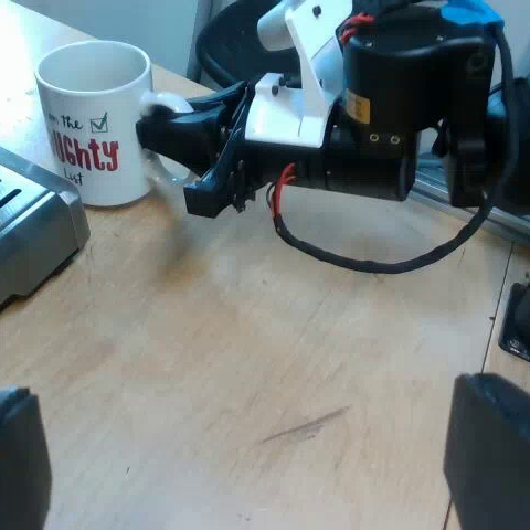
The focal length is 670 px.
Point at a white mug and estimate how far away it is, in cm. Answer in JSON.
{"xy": [92, 122], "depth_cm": 44.9}
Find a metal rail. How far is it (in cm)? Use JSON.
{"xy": [501, 223], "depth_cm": 59.1}
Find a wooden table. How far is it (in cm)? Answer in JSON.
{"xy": [252, 353], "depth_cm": 45.0}
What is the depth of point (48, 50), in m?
0.658
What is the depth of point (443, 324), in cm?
50.6
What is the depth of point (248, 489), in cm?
38.2
